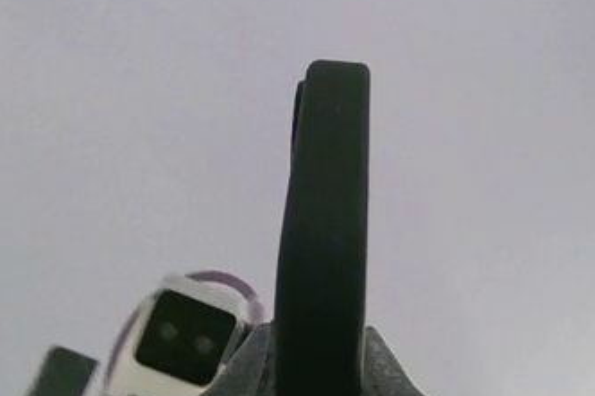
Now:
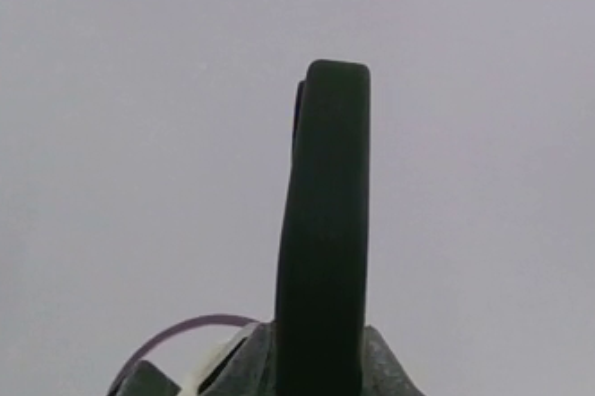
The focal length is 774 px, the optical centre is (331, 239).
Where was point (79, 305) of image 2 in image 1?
[31, 269]
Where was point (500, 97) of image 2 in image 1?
out of view
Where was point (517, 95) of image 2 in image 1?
out of view
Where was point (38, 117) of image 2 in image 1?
out of view
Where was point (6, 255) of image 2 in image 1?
out of view
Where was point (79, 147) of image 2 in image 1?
out of view
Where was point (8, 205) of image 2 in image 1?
out of view
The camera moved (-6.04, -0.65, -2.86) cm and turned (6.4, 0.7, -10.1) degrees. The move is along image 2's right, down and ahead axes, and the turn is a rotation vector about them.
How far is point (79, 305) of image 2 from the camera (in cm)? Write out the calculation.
Match in image 1: (31, 269)
Lens distortion: small
With the camera's turn undone = (31, 269) rotated by (-6.4, -0.7, 10.1) degrees = (10, 301)
Shift in x = 10 - 79 = -69 px
Pixels from centre = 10 - 331 = -321 px
Depth = (focal length × move right - pixels from centre × move ahead) / shift = (774 × (-6.04) - (-321) × (-2.86)) / (-69) = (-4674.96 - 918.06) / (-69) = -5593.02 / (-69) = 81.1 cm
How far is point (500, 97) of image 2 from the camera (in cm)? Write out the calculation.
Match in image 1: out of view, so can't triangulate
Depth ≈ 85.3 cm
